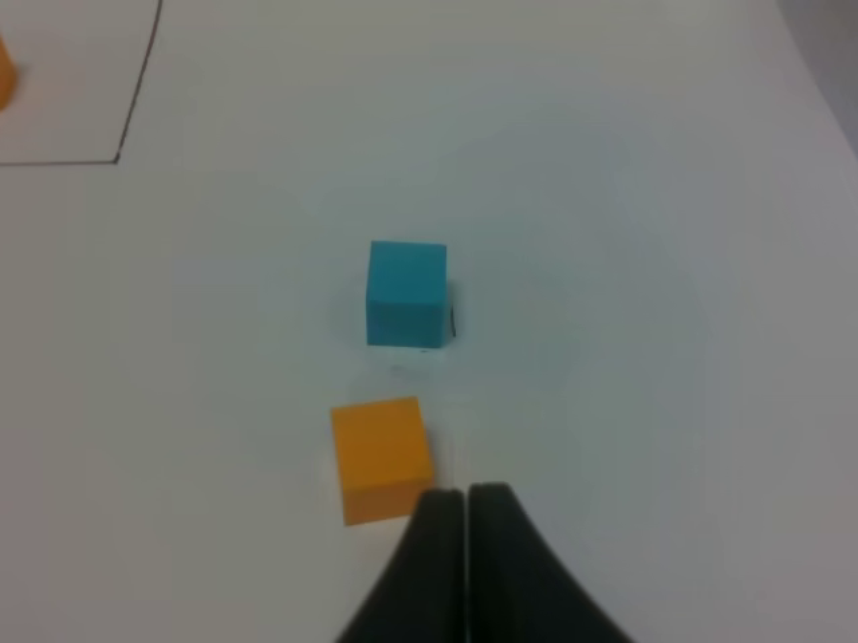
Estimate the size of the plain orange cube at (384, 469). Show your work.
True size ≈ 5.3 cm
Opposite edges: (375, 404), (392, 516)
Apparent size = sqrt((392 - 375)^2 + (516 - 404)^2) = 113 px
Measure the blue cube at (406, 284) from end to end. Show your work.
True size ≈ 5.5 cm
Opposite edges: (404, 345), (409, 242)
Apparent size = sqrt((409 - 404)^2 + (345 - 242)^2) = 103 px
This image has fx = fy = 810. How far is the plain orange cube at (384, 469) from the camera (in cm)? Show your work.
Distance = focal length * true size / apparent size = 810 * 5.3 / 113 = 38.0 cm
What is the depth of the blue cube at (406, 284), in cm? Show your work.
Distance = focal length * true size / apparent size = 810 * 5.5 / 103 = 43.3 cm
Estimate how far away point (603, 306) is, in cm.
46.9
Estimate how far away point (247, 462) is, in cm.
39.8
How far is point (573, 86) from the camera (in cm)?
58.5
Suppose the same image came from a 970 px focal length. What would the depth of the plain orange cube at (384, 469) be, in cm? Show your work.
Distance = focal length * true size / apparent size = 970 * 5.3 / 113 = 45.5 cm
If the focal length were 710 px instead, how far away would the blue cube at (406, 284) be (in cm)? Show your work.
Distance = focal length * true size / apparent size = 710 * 5.5 / 103 = 37.9 cm
